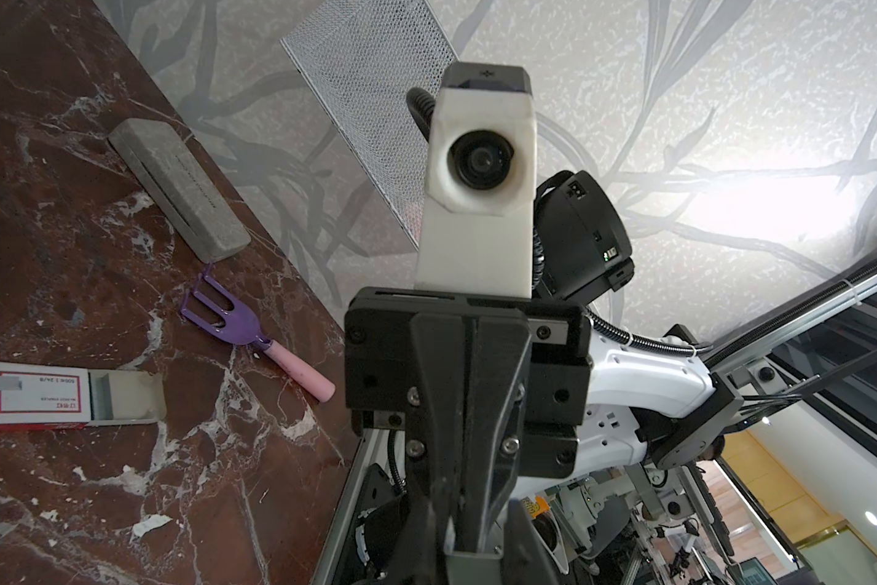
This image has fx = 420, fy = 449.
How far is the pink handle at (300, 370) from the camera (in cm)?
52.0
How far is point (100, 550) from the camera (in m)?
0.271
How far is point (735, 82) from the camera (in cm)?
64.7
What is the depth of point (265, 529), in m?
0.383
